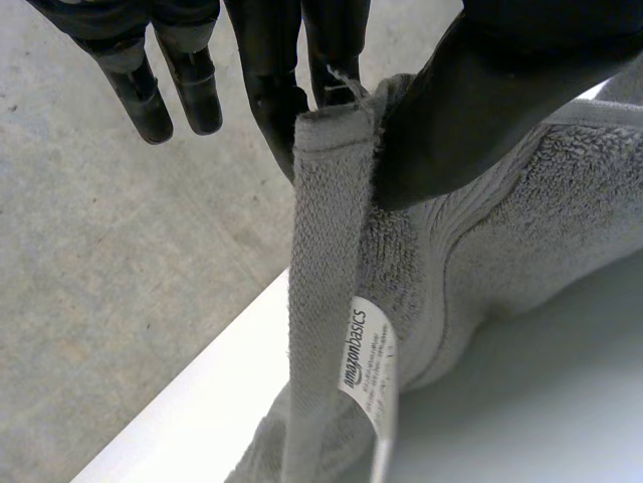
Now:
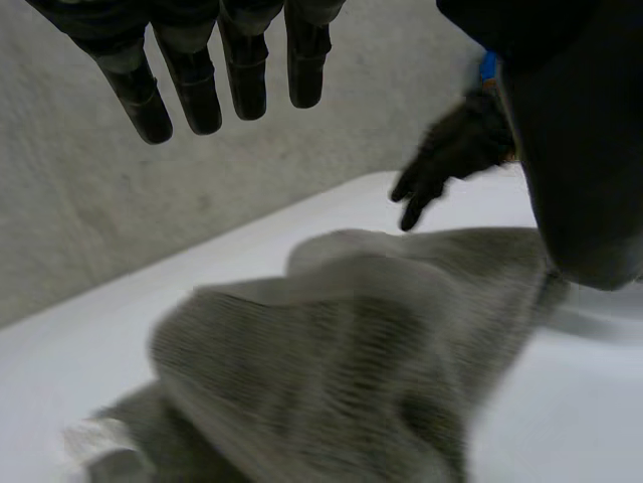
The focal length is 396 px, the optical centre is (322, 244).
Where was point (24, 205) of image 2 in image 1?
[199, 243]
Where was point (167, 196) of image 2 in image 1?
[286, 203]
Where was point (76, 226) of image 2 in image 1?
[236, 248]
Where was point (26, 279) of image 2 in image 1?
[218, 297]
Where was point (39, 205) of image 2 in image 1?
[208, 240]
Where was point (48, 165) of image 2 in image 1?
[203, 208]
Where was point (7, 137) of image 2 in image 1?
[173, 196]
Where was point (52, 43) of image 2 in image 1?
[177, 115]
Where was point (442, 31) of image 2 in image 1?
out of view
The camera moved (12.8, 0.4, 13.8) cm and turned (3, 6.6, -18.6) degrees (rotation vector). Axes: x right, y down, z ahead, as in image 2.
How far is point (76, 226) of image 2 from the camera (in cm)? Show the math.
Same point in image 1: (236, 248)
Lens distortion: small
Without the rotation = (236, 248) rotated by (-3, -6.6, 18.6) degrees = (188, 233)
Shift in x = 188 - 76 = 112 px
Pixels from centre = 188 - 322 = -134 px
Depth = (focal length * move right - pixels from centre * move ahead) / shift = (396 * 12.8 - (-134) * 13.8) / 112 = (5068.8 - (-1849.2)) / 112 = 6918 / 112 = 61.8 cm
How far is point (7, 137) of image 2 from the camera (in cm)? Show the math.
Same point in image 1: (173, 196)
Lens distortion: small
Without the rotation = (173, 196) rotated by (-3, -6.6, 18.6) degrees = (142, 160)
Shift in x = 142 - 7 = 135 px
Pixels from centre = 142 - 322 = -180 px
Depth = (focal length * move right - pixels from centre * move ahead) / shift = (396 * 12.8 - (-180) * 13.8) / 135 = (5068.8 - (-2484)) / 135 = 7552.8 / 135 = 55.9 cm
